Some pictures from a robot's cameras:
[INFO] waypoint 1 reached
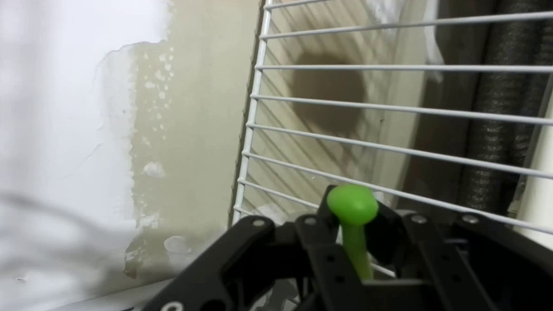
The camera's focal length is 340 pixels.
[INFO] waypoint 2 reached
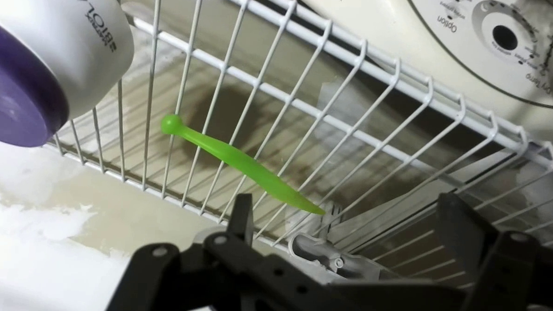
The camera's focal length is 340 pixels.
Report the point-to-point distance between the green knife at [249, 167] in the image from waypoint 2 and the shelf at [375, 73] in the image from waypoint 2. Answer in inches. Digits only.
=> 5.5
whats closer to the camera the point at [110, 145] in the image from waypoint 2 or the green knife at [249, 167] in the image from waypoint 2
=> green knife at [249, 167] in the image from waypoint 2
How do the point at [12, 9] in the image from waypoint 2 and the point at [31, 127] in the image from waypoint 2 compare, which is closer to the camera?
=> point at [12, 9] in the image from waypoint 2
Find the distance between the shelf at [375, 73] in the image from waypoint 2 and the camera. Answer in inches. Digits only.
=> 8.2
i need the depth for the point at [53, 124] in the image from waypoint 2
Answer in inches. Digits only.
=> 7.6
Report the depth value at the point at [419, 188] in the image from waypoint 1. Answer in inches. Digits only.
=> 30.4
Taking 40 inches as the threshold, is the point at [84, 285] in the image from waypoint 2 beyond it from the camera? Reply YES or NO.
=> NO
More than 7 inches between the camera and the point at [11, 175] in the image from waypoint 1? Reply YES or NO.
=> YES
